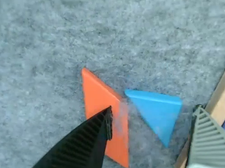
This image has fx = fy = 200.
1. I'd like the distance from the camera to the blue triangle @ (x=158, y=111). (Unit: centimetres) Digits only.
12.0
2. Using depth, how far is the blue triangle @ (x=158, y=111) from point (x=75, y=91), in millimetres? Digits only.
52
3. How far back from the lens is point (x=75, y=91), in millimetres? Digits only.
127
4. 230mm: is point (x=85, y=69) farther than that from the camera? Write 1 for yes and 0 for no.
0
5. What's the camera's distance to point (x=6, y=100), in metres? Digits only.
0.133
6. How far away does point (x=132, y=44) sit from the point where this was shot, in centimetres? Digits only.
11.3
